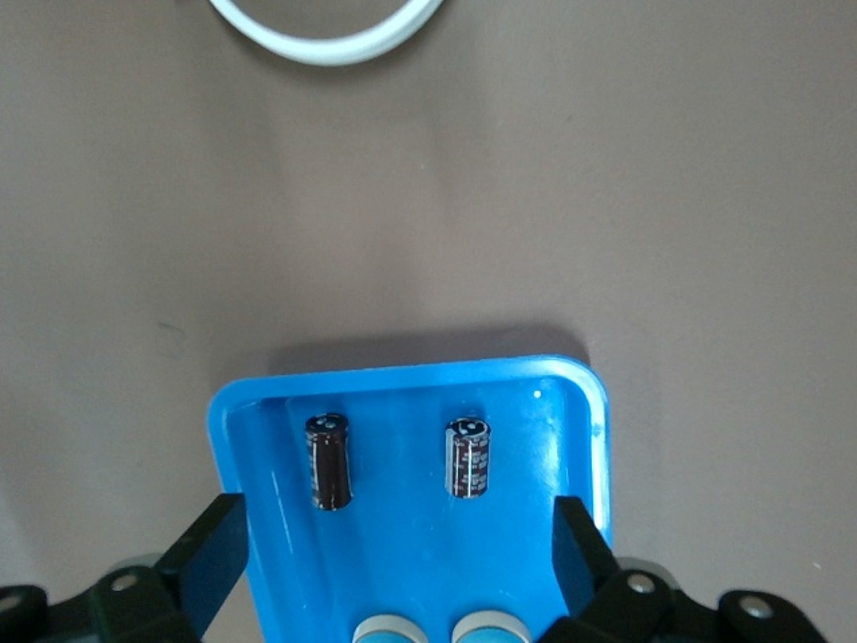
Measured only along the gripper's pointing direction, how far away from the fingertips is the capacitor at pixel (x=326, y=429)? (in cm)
approx. 18.3cm
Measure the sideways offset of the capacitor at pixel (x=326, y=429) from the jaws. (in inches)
2.4in to the left
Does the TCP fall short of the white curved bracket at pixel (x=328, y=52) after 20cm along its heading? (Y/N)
N
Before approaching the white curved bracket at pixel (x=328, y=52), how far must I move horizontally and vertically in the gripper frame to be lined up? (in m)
0.046m to the left and 0.200m up
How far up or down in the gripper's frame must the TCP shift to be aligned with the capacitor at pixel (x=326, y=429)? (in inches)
0.9in down
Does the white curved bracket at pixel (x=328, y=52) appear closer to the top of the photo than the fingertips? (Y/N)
Y
